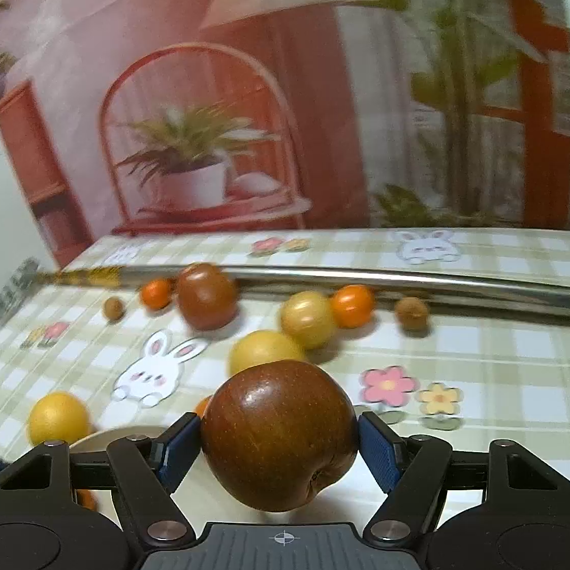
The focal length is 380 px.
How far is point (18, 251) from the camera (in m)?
1.148
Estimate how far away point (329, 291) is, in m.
0.344
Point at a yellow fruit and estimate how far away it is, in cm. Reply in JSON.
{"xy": [58, 416], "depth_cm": 24.3}
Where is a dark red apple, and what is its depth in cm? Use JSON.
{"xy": [278, 428], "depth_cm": 12.0}
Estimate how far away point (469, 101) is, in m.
0.456
